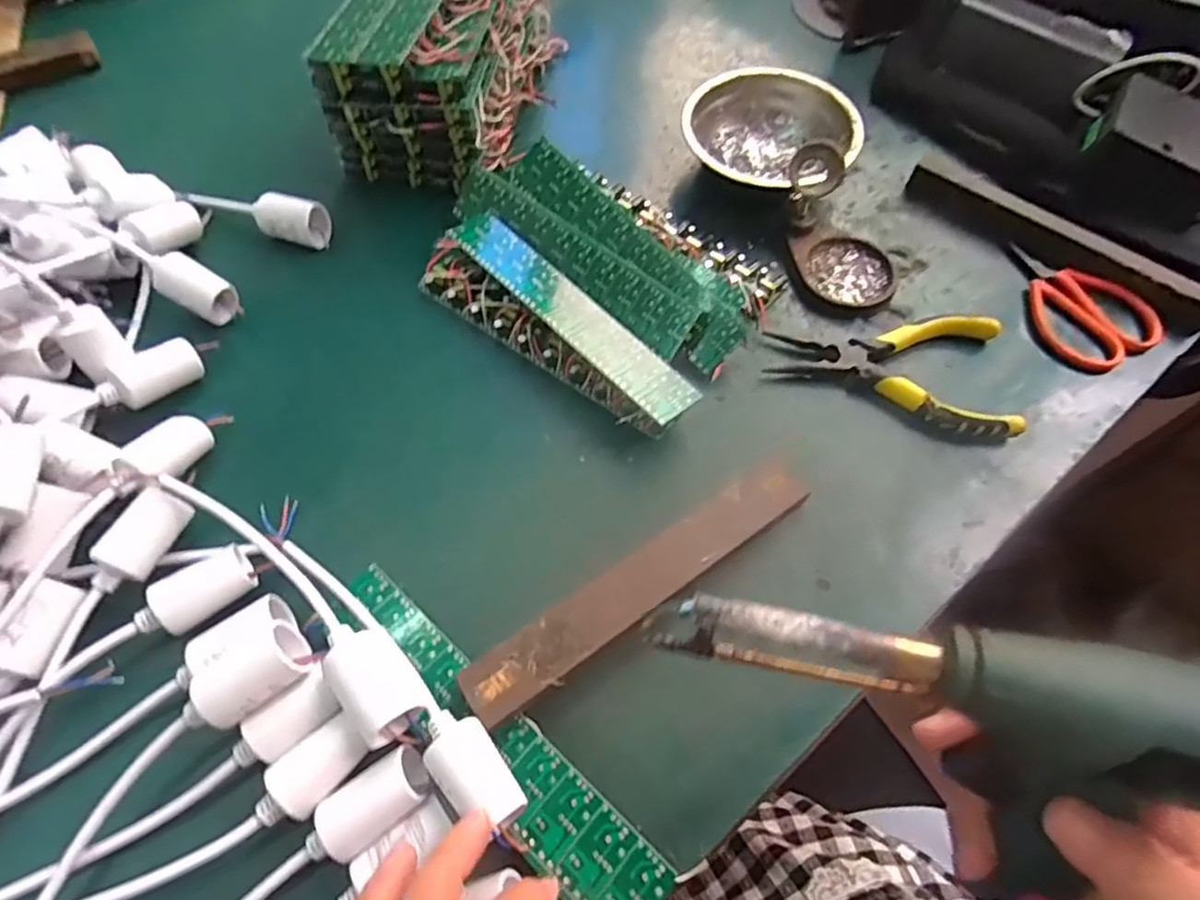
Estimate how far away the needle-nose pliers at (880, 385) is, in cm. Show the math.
Opposite edges: (768, 336), (1026, 429)
Physical size across the line of sight ~ 17.3 cm
Size in pixels = sqrt((1026 - 768)**2 + (429 - 336)**2) = 274 px
Focal length ~ 630 px
Depth = focal length * physical size / size in pixels = 630 * 17.3 / 274 = 39.8 cm
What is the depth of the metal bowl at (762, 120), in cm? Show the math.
Opposite edges: (680, 120), (864, 137)
Physical size across the line of sight ~ 14.0 cm
Size in pixels = sqrt((864 - 680)**2 + (137 - 120)**2) = 185 px
Depth = focal length * physical size / size in pixels = 630 * 14.0 / 185 = 47.7 cm
